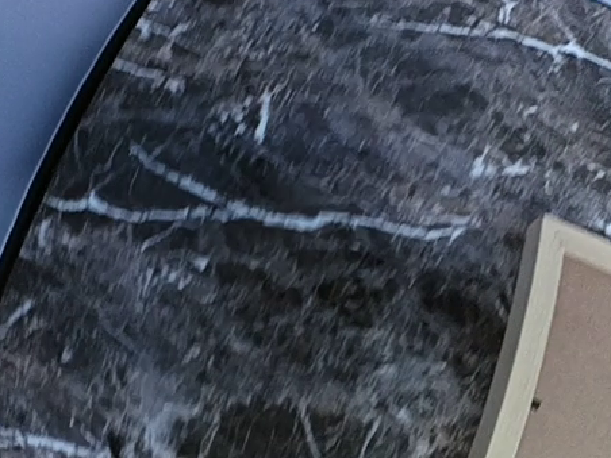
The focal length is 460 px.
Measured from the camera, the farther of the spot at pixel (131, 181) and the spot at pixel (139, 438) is the spot at pixel (131, 181).
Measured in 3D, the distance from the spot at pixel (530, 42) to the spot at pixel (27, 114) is 0.400 m.
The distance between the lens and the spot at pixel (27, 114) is 0.294 m.
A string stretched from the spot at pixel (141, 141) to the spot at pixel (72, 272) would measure 0.100 m.
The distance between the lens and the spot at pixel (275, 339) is 0.261 m.
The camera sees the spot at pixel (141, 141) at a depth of 0.302 m.
